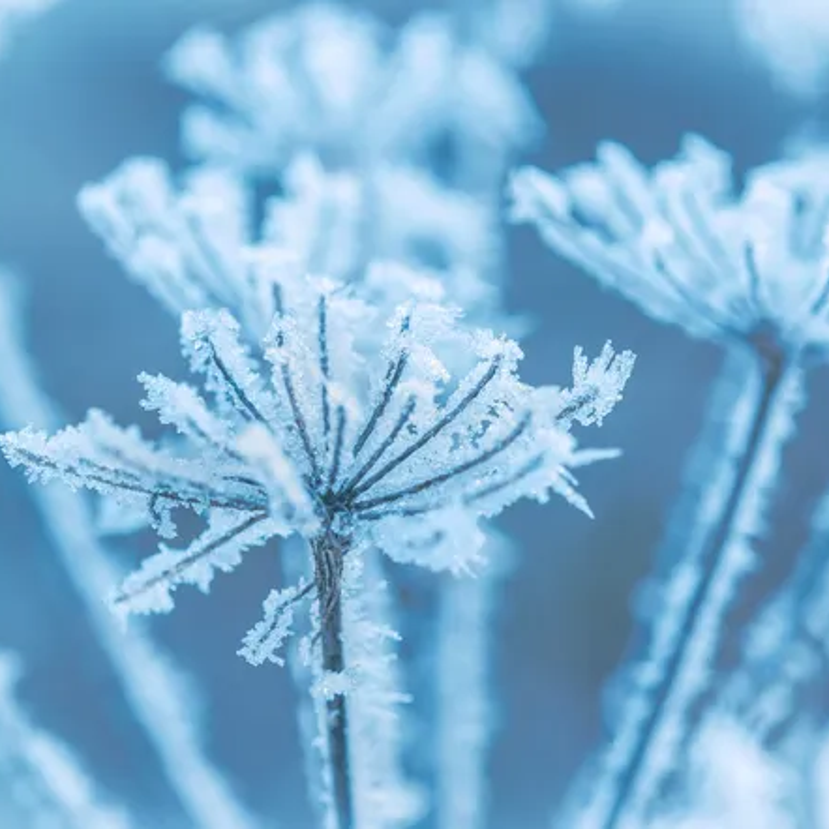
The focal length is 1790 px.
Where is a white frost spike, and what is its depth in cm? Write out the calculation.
Pixel: (192, 563)
Edge pixels: (115, 606), (269, 520)
Apparent size = √((269 − 115)² + (606 − 520)²) = 176 px
Physical size ≈ 1.6 cm
Distance from the camera = focal length × physical size / apparent size = 1790 × 1.6 / 176 = 16.3 cm
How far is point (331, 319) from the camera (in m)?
0.164
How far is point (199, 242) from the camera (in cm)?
19.9
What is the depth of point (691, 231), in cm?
19.3
